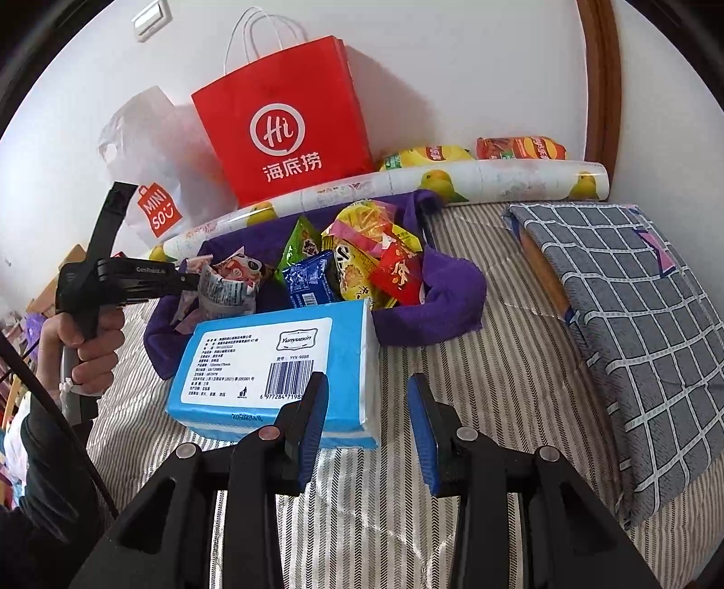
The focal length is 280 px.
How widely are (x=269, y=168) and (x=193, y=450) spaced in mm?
416

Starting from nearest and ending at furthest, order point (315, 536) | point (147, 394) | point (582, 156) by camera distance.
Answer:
1. point (315, 536)
2. point (147, 394)
3. point (582, 156)

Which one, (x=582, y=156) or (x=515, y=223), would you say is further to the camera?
(x=582, y=156)

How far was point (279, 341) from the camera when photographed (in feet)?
0.58

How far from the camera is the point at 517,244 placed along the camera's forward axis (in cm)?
28.6

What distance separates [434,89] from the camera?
0.38 m

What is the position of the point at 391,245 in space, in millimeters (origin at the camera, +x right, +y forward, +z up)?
(26, 246, 44)

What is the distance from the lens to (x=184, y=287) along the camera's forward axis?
261mm

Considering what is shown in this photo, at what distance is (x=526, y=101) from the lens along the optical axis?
0.36 metres

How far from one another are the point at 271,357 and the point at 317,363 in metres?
0.03

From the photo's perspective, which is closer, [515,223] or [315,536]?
[315,536]

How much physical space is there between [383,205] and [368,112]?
0.24 meters

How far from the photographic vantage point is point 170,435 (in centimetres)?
20.1

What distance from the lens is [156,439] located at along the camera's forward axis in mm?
199

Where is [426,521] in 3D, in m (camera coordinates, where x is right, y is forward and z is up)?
(0.038, 0.124, -0.135)

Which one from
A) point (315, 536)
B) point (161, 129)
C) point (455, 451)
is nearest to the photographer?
point (455, 451)

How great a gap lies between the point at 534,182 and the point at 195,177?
524 millimetres

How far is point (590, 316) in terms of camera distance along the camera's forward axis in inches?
6.06

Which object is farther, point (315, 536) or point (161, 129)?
point (161, 129)

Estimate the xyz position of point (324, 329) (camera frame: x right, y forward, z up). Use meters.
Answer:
(-0.024, 0.175, -0.022)

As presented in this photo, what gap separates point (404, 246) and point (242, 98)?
0.32 m

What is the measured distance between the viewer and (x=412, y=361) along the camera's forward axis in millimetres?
213

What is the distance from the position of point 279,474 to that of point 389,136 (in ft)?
1.68
